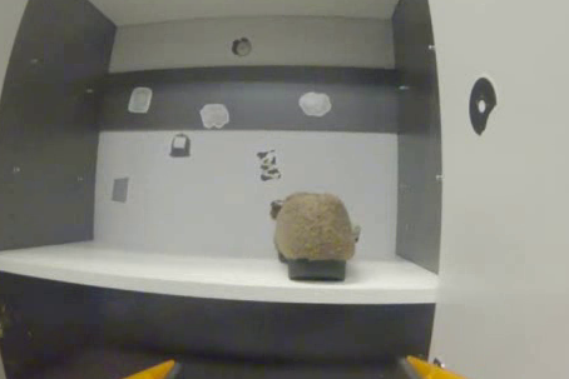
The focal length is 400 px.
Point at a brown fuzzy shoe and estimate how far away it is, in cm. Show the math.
Location: (315, 233)
Opposite edges: (275, 236), (357, 236)
Size in the image = 357 - 275 = 82 px
Actual size ≈ 7.8 cm
Distance = focal length × actual size / size in the image = 400 × 7.8 / 82 = 38.0 cm
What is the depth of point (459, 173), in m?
0.289
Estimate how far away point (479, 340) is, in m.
0.234
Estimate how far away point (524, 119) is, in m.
0.189
